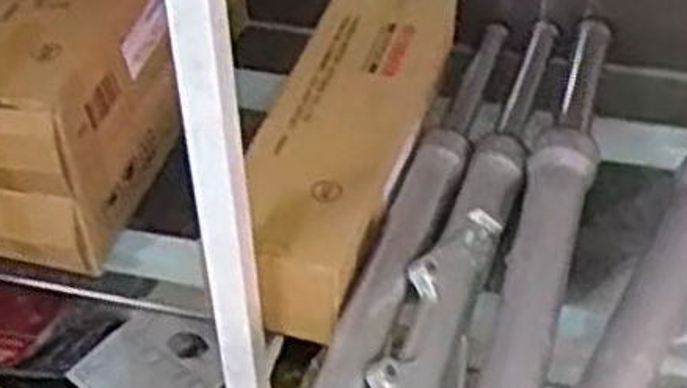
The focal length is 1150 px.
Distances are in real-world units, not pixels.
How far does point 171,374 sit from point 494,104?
1.535 ft

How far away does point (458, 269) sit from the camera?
2.721 ft

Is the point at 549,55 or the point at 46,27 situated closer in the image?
the point at 46,27

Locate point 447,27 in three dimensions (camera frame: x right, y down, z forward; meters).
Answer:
(0.087, -0.139, 0.968)

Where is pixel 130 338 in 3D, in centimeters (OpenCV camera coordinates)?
(-22.9, 15.6, 123.3)

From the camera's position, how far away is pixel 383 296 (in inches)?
31.76

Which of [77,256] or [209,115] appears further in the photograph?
[77,256]

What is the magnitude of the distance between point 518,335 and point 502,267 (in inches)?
2.77

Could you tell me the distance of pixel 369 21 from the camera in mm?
955

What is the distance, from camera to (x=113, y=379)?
1.220m

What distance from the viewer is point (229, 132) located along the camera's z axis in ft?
2.296

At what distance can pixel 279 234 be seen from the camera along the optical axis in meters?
0.815

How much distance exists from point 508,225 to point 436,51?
0.174m

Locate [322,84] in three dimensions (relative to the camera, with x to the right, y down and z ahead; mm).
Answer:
(-17, -86, 900)

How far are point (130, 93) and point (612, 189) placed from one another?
47.8 cm

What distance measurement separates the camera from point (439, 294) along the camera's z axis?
80.6 centimetres

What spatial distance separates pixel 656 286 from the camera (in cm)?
79.3

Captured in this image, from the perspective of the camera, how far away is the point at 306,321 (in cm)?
80.5

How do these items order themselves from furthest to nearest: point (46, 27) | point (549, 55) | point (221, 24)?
point (549, 55), point (46, 27), point (221, 24)

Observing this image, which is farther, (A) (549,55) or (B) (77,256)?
(A) (549,55)

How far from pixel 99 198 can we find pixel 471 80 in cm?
34.1

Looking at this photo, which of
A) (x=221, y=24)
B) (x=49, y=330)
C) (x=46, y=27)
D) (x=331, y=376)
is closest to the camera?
(x=221, y=24)

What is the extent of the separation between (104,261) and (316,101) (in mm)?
203
